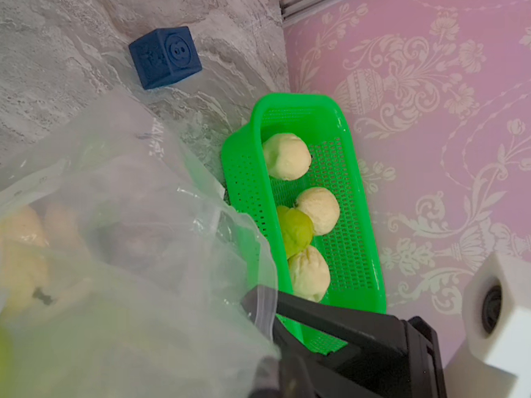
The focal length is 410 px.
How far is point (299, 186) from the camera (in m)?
0.72
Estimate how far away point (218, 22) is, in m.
0.64
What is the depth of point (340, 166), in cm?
70.7
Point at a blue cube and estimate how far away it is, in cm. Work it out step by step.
Position in the image: (165, 58)
Endpoints: (135, 66), (194, 45)
Size in the image = sqrt((194 - 135)^2 + (66 - 45)^2) = 63 px
Real size: about 7.4 cm
Distance = focal length * real size / size in the image = 410 * 7.4 / 63 = 48.2 cm
